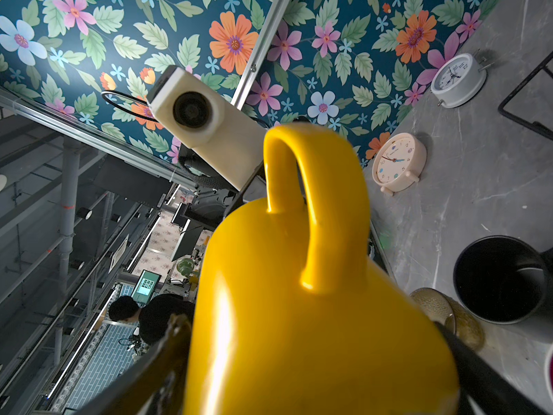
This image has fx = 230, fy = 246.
(1) depth from camera for pixel (537, 203)
Reply in plain English.
Solution: Looks like 25.6 cm.
(2) How much distance separates the camera from pixel (110, 122)? Reply in plain English.
Solution: Estimated at 70.6 cm.
(3) What's the distance to pixel (406, 333) from the camera position? Reply in plain English.
Solution: It's about 5.8 cm away.
(4) pixel (61, 24) vs pixel (480, 211), which is further away
Reply in plain English.
Solution: Pixel (61, 24) is deeper.
